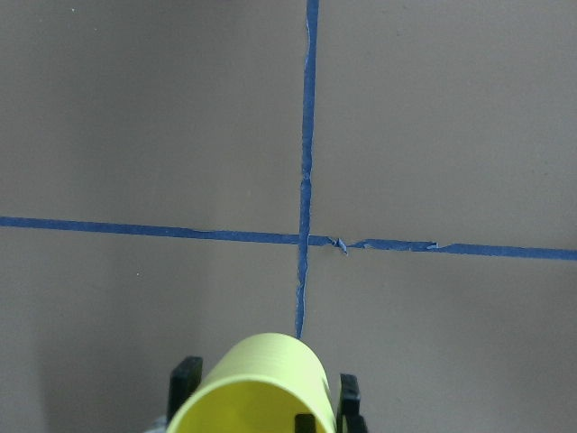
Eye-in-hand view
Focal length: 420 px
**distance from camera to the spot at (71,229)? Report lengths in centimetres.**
41.6

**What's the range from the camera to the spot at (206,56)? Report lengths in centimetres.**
37.3

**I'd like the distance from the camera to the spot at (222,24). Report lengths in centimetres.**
36.7

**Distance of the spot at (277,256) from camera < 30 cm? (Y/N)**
N

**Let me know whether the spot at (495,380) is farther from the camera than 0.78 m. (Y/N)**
N

